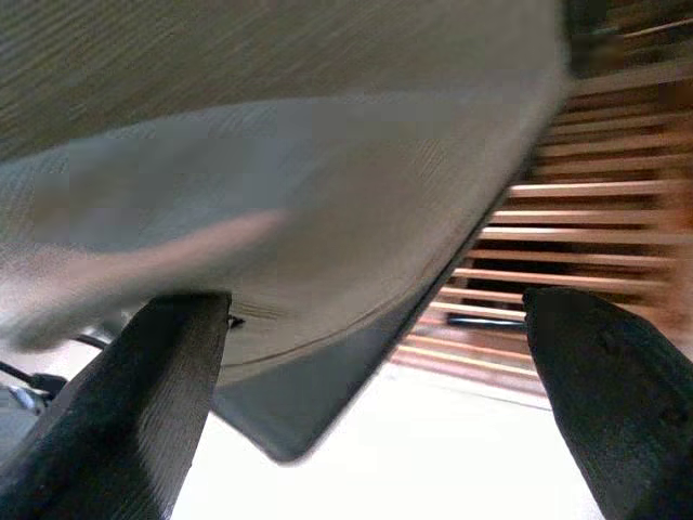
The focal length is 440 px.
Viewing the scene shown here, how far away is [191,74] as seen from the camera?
0.07m

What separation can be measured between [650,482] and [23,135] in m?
0.11

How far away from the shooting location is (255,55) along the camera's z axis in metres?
0.07

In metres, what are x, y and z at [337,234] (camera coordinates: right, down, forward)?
(-0.002, -0.005, 0.105)

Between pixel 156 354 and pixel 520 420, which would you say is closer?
pixel 156 354

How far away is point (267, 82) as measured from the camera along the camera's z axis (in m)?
0.07

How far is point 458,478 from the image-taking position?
75.1 cm

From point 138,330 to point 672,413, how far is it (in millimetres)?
81

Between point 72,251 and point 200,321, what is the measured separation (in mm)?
26

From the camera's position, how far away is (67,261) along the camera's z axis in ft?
0.26

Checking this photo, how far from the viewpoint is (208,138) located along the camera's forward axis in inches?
2.94

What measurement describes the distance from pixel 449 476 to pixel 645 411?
79.3 cm

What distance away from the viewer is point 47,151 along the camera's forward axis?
0.220 feet

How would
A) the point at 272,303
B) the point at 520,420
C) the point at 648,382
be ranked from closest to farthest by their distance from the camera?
the point at 648,382, the point at 272,303, the point at 520,420

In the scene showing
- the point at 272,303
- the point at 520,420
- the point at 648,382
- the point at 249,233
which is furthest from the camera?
the point at 520,420

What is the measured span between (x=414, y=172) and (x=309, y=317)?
0.163 feet

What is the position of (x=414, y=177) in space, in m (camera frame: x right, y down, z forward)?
(0.017, -0.020, 0.110)

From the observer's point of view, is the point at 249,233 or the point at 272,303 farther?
the point at 272,303

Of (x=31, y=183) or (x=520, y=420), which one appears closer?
(x=31, y=183)

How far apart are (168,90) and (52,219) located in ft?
0.10

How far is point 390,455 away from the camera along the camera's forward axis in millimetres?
817

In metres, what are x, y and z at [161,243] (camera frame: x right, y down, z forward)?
(-0.034, -0.002, 0.082)

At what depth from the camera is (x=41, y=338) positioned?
87 millimetres
